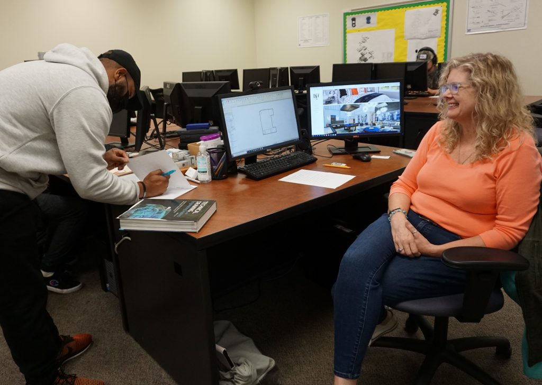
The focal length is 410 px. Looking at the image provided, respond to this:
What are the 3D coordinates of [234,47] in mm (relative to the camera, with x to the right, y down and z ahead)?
(-612, -2454, 6918)

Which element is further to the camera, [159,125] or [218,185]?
[159,125]

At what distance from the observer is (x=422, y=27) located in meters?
5.27

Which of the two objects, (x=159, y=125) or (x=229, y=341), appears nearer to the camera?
(x=229, y=341)

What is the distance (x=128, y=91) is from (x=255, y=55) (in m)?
6.00

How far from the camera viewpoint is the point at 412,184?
165 centimetres

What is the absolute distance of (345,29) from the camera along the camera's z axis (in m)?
6.03

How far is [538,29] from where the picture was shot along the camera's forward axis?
4.43m

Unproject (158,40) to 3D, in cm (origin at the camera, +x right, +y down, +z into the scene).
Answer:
(-162, -219, 591)

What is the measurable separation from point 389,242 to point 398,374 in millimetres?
598

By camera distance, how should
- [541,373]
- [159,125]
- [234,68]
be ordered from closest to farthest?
[541,373] < [159,125] < [234,68]

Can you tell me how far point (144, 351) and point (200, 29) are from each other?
18.4 ft

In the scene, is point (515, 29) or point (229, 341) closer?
point (229, 341)

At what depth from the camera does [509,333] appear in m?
1.86

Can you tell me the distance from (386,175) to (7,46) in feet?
15.5

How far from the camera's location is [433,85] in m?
4.79

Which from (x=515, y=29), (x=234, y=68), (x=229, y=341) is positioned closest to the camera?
(x=229, y=341)

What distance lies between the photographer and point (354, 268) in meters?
1.38

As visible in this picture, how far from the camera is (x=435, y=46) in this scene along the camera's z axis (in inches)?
206

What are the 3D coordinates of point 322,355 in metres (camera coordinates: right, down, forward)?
(0.22, 0.71, 1.78)

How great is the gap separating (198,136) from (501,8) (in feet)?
13.0

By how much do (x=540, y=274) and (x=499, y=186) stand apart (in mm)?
287

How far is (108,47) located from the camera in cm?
541
